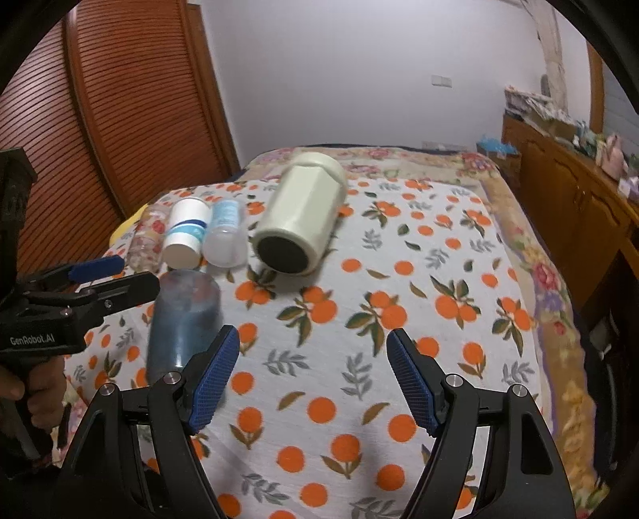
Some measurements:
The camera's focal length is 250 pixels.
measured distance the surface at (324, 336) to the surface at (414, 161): 1173 millimetres
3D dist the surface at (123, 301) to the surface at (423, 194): 392 millimetres
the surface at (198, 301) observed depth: 185 millimetres
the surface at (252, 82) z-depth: 1719 millimetres
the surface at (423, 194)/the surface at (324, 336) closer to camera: the surface at (324, 336)
